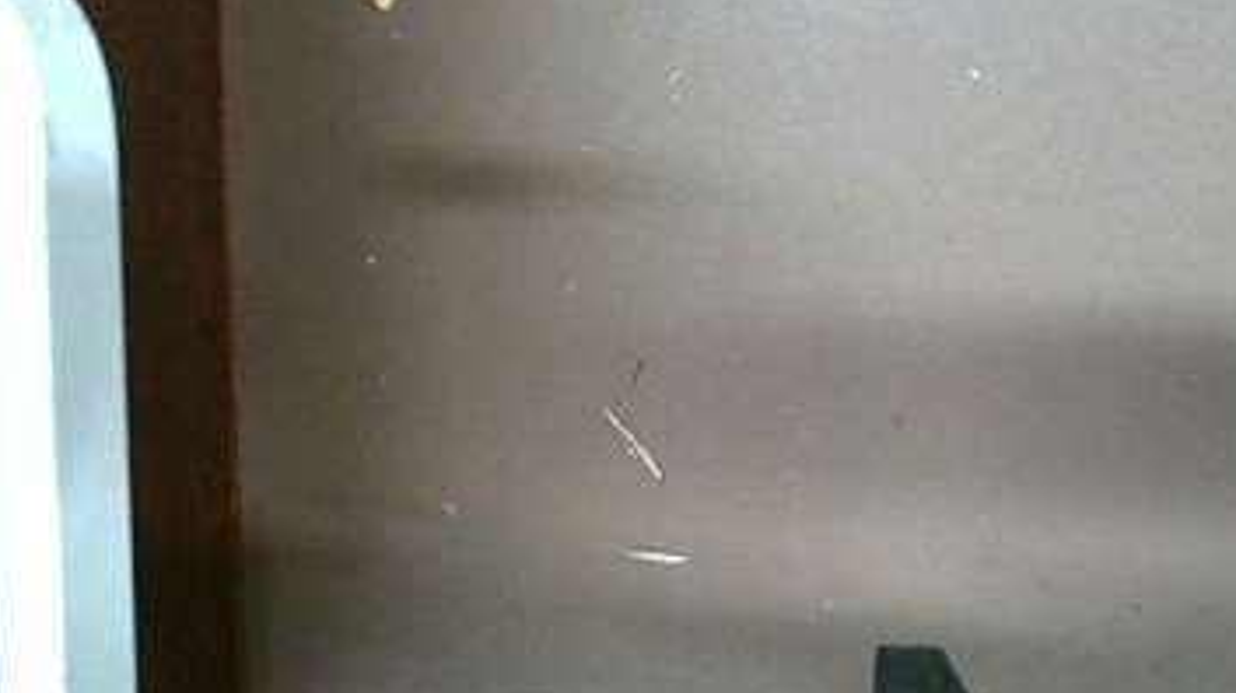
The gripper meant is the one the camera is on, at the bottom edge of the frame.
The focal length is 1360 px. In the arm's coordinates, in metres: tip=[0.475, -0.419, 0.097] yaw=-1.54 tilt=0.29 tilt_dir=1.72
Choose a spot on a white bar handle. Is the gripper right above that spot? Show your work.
White bar handle: at (75, 362)
Where the gripper would land: (667, 417)
Gap right in the image ~ -0.020 m
Gap up in the image ~ 0.051 m
Image right, in the arm's axes = (cos(yaw), sin(yaw)) = (cos(-1.54), sin(-1.54)) = (0.031, -1.000)
Image up, in the arm's axes = (-sin(yaw), cos(yaw)) = (1.000, 0.031)
Move = gap right * image right + gap up * image up = -0.020 * (0.031, -1.000) + 0.051 * (1.000, 0.031) = (0.050, 0.022) m
New position = tip + move = (0.475, -0.419) + (0.050, 0.022) = (0.525, -0.397) m
Length of the move = sqrt(0.050**2 + 0.022**2) = 0.055 m
Lined up (within 0.02 m)? 0.055 >= 0.02, so no
